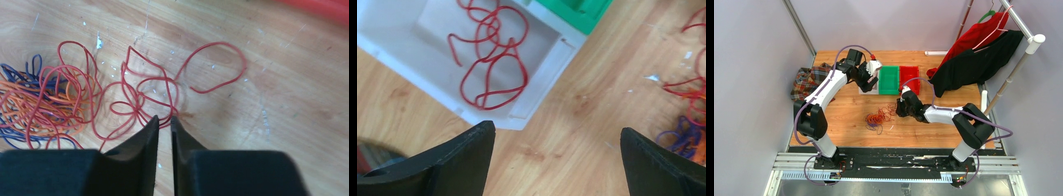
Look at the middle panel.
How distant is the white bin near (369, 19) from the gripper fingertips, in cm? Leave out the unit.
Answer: 20.4
